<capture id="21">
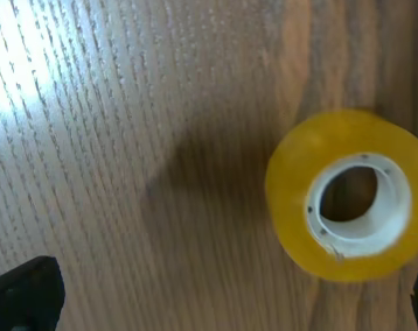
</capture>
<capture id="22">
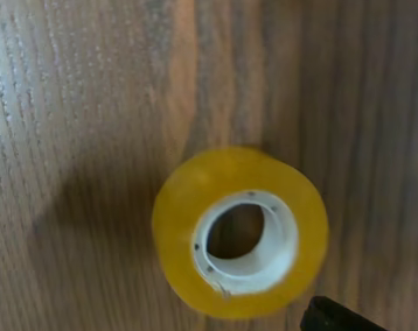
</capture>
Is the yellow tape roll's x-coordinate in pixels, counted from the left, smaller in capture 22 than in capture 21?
Yes
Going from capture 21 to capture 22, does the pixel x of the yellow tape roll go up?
No
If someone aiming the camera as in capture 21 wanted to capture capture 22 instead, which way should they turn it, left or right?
Right
